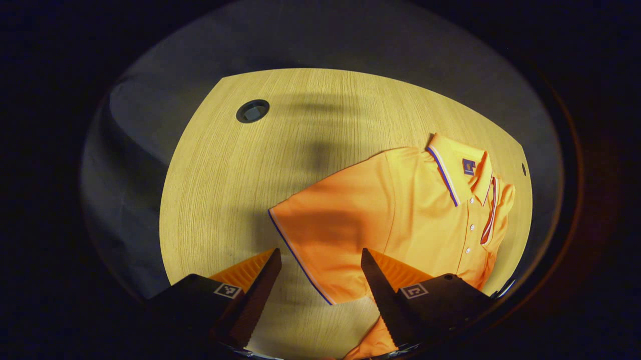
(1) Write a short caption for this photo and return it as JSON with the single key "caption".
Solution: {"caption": "An orange polo shirt lying on a wooden table in front of a two-jawed gripper"}
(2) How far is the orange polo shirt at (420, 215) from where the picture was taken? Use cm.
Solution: 19.7
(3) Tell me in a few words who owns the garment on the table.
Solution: Can't tell from the photo.
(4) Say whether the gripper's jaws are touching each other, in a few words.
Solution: No, they're apart.
